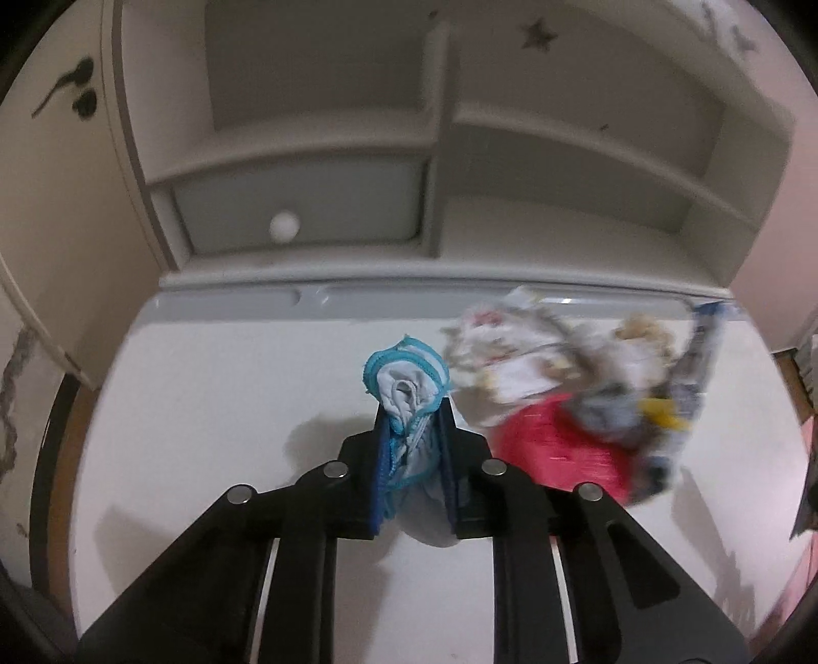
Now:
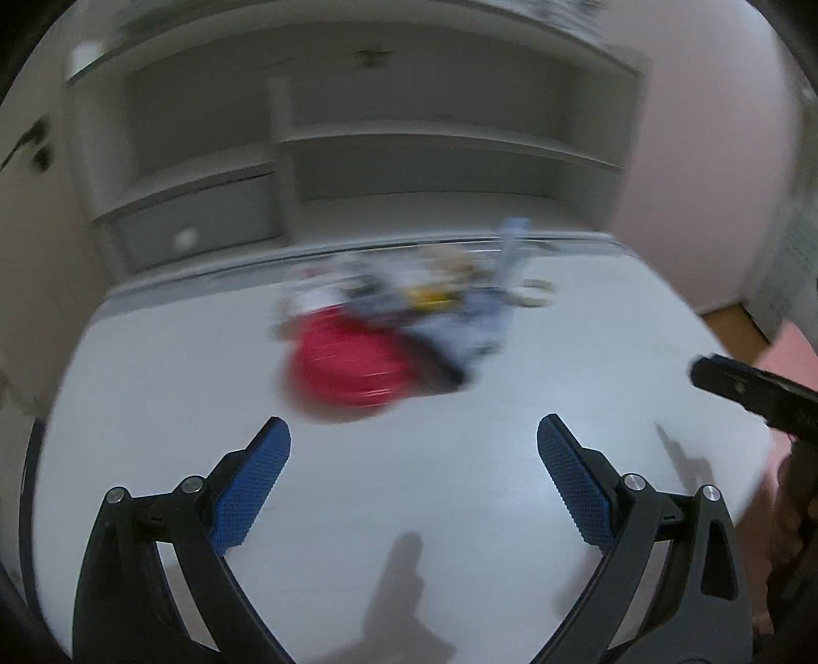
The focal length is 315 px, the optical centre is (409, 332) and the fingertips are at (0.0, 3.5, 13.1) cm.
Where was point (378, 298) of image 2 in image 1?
[621, 407]
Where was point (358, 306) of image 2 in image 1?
[599, 414]
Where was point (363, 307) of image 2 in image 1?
[606, 417]
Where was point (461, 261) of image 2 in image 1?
[662, 341]
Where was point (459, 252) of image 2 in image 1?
[659, 328]
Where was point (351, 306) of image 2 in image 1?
[587, 410]
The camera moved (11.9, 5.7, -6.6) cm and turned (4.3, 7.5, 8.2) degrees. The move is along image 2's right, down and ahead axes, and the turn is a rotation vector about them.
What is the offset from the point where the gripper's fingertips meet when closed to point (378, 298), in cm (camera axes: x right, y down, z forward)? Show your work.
In image 1: (621, 407)
Lens distortion: too large to triangulate
Depth ~ 20.3 cm
Right of the camera = (x - centre x) * depth / focal length = (378 - 409) * 20.3 / 315 = -2.0 cm
Down from the camera = (y - centre y) * depth / focal length = (298 - 332) * 20.3 / 315 = -2.2 cm
Offset = (right, down, depth) - fingertips = (-2.0, -2.2, 20.3) - (0.0, 3.5, 13.1) = (-2.0, -5.7, 7.2) cm
Is that point where the fingertips would close? no
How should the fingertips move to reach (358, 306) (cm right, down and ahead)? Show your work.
In image 1: (599, 414)
Lens distortion: too large to triangulate
Depth ~ 20.4 cm
Right of the camera = (x - centre x) * depth / focal length = (358 - 409) * 20.4 / 315 = -3.3 cm
Down from the camera = (y - centre y) * depth / focal length = (306 - 332) * 20.4 / 315 = -1.7 cm
Offset = (right, down, depth) - fingertips = (-3.3, -1.7, 20.4) - (0.0, 3.5, 13.1) = (-3.3, -5.2, 7.3) cm
Is that point where the fingertips would close? no
